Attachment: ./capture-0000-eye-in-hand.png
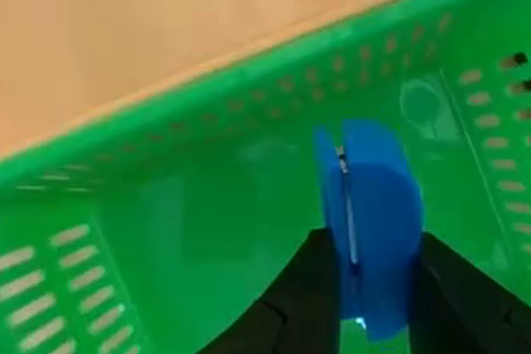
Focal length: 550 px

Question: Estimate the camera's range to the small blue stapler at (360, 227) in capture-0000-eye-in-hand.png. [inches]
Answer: 3.5 inches.

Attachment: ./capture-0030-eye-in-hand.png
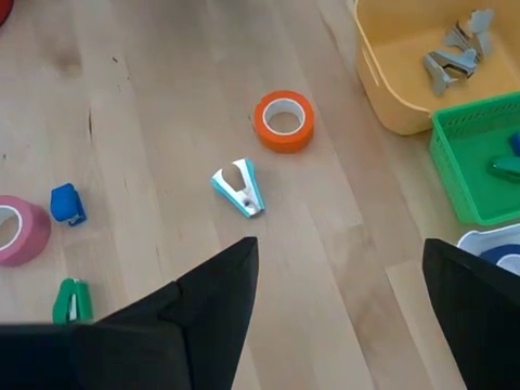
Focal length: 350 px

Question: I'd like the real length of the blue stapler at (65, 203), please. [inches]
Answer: 1.5 inches.

